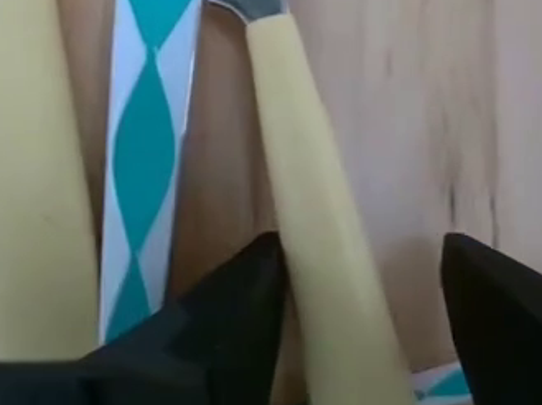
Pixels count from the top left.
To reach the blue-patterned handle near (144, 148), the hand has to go left.
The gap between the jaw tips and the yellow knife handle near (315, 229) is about 0.8 in.
